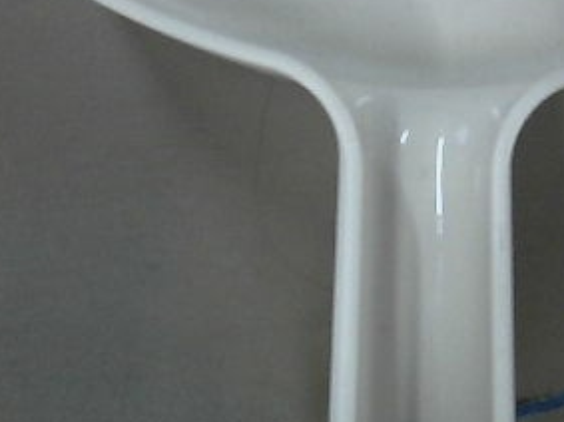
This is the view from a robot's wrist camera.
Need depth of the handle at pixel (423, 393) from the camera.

15.1 cm

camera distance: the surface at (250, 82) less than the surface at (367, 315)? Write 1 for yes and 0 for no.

0

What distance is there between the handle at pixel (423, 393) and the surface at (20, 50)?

13.6 cm

